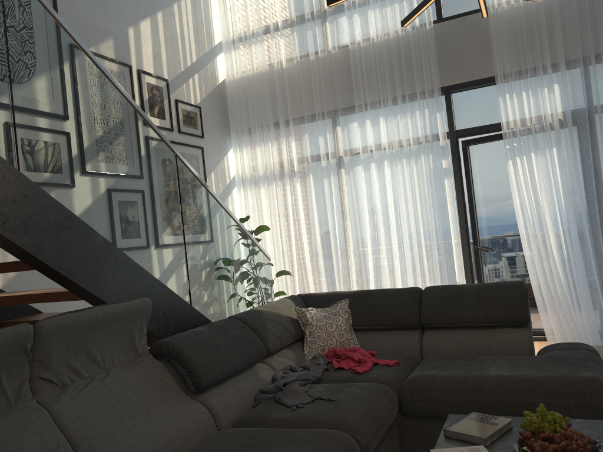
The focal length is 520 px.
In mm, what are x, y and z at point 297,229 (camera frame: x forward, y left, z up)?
(5578, 41, -35)

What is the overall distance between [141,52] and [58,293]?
9.21 feet

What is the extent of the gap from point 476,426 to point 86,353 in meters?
1.60

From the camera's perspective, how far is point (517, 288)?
3.23m

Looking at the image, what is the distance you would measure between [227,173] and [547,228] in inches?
129

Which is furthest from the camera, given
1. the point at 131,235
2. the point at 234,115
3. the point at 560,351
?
the point at 234,115

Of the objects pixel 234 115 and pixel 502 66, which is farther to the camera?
pixel 234 115

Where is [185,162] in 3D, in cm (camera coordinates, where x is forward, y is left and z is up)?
(315, 70, 39)

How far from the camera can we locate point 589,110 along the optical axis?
14.7 feet

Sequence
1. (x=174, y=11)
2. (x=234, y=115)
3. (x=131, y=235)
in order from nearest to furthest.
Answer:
(x=131, y=235)
(x=174, y=11)
(x=234, y=115)

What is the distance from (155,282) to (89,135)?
31.7 inches

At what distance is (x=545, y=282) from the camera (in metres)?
4.33

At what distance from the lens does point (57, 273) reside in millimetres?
2208

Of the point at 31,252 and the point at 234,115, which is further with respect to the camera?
the point at 234,115

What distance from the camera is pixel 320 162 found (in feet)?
18.0

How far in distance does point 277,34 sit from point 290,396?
427 centimetres

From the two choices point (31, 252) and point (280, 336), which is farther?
point (280, 336)

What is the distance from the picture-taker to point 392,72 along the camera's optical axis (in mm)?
5172

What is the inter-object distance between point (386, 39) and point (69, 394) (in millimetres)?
4331

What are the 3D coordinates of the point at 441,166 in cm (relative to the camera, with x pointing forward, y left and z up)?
(502, -135, 57)

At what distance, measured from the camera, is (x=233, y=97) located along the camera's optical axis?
5825 millimetres

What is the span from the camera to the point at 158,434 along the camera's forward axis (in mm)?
2069

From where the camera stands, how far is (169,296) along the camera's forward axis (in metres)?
2.84
